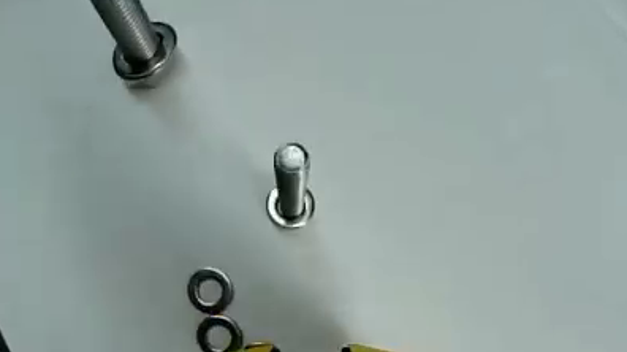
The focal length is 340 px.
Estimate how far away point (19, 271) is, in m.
0.131
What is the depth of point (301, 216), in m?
0.137
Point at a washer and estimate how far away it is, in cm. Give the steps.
Position in the image: (205, 275)
Opposite edges: (193, 273), (227, 307)
Size in the image = sqrt((227 - 193)**2 + (307 - 273)**2) = 48 px
Physical size ~ 2.0 cm
Distance = focal length * physical size / size in the image = 340 * 2.0 / 48 = 14.2 cm
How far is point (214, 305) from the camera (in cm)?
13.0
